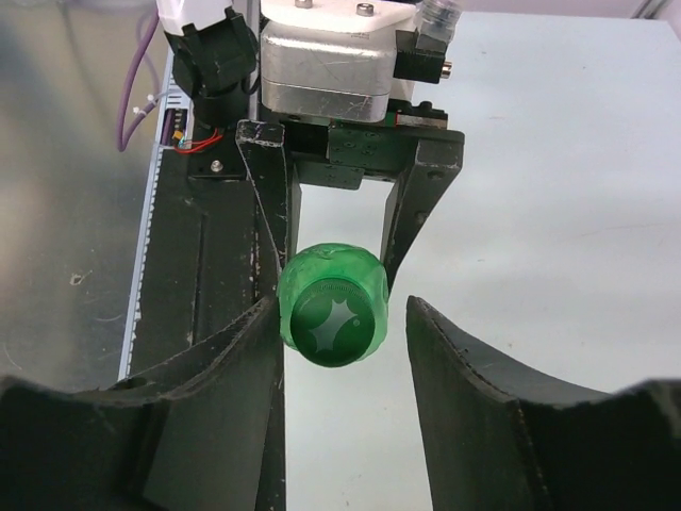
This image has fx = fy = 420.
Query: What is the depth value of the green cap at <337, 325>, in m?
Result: 0.145 metres
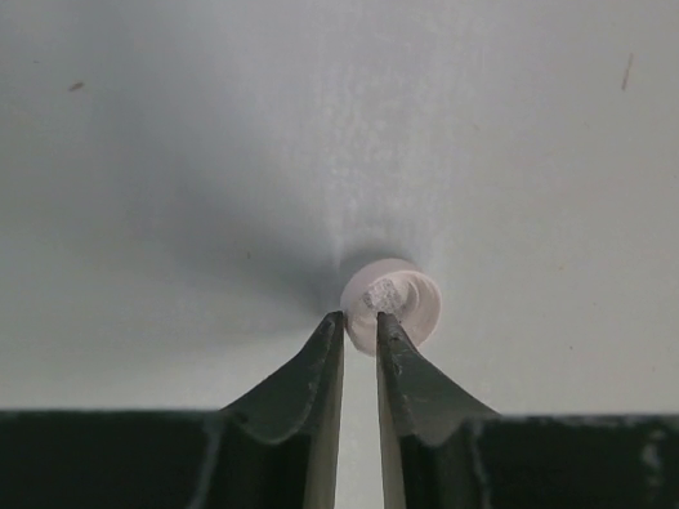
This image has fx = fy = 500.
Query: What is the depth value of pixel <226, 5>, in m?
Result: 0.110 metres
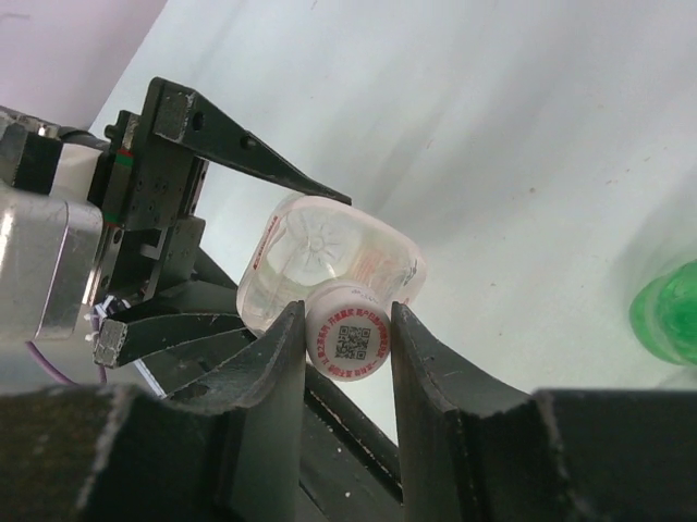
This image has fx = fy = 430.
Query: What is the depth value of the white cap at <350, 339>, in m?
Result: 0.140 metres
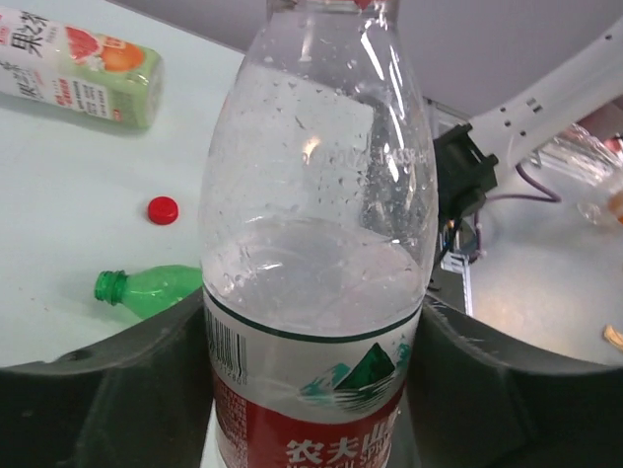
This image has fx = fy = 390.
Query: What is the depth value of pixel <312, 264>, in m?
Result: 0.086 metres
